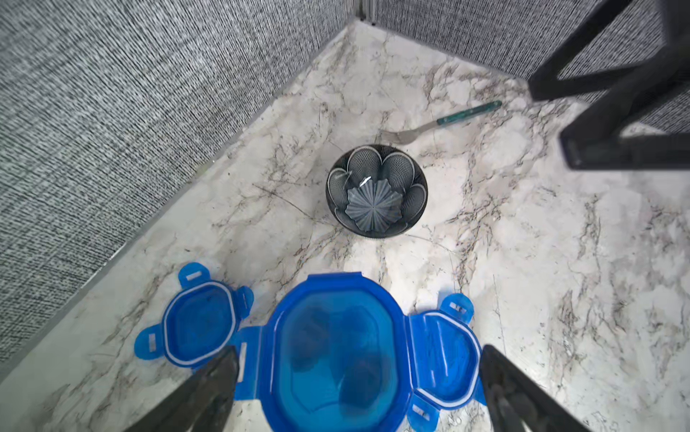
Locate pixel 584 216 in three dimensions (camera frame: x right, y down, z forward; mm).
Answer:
(300, -4, 312)

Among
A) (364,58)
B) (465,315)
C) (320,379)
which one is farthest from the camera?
(364,58)

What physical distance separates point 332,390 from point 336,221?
0.21 metres

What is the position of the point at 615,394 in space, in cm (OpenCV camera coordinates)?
(26.0, 16.1, 23.8)

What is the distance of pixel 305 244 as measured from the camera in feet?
0.99

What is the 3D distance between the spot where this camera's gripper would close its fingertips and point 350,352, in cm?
3.7

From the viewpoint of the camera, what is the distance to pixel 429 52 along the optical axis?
0.44 metres

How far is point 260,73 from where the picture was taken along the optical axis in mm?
387

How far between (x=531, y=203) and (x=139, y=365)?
49.3 centimetres

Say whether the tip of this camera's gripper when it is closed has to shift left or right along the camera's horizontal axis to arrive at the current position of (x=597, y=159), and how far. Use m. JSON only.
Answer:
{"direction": "right", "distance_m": 0.070}

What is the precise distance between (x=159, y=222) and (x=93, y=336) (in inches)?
5.06

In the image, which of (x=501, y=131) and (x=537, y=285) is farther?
(x=501, y=131)

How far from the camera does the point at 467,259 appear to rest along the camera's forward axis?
29.2 cm

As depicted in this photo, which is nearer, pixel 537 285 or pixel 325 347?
pixel 325 347

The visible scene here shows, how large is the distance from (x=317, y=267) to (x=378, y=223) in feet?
0.29

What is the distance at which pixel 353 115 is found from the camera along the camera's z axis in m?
0.39

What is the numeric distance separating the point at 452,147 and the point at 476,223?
114mm

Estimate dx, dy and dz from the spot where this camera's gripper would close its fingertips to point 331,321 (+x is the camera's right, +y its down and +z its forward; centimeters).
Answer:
(-1.2, 0.2, 3.9)

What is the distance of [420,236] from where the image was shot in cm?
30.4

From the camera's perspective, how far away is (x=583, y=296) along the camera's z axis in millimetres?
274

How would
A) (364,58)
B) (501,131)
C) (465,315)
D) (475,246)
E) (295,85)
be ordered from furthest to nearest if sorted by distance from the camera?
(364,58), (295,85), (501,131), (475,246), (465,315)

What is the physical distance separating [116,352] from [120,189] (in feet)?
0.58

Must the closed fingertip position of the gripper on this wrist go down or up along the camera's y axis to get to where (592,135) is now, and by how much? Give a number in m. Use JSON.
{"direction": "up", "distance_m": 0.073}

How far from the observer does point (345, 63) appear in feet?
1.42

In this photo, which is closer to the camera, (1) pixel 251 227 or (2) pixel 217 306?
(2) pixel 217 306

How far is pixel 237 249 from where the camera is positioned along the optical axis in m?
0.30

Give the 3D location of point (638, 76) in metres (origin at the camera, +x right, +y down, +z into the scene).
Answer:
(0.073, -0.034, 0.061)
